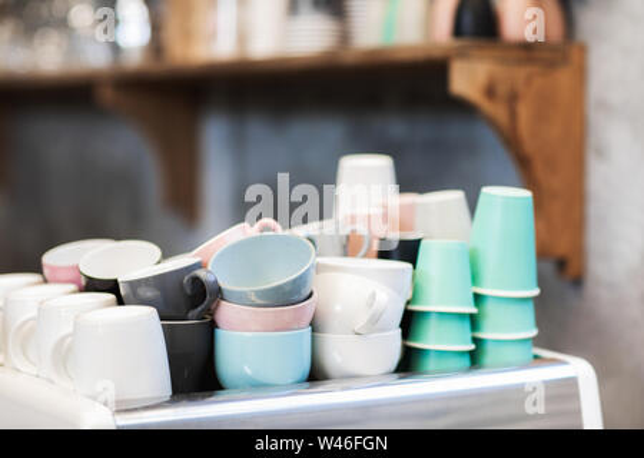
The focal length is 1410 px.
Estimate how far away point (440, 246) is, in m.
1.337
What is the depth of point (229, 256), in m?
1.284
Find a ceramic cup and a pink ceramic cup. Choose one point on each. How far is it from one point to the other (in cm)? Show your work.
Ceramic cup: at (116, 359), depth ≈ 119.7 cm
Pink ceramic cup: at (265, 317), depth ≈ 124.9 cm
Difference in the image plane ≈ 12.9 cm
Depth difference = 124.9 − 119.7 = 5.2 cm
Straight-line distance = √(difference in the image plane² + depth difference²) = √(12.9² + 5.2²) = 13.9 cm
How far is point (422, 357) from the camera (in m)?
1.345
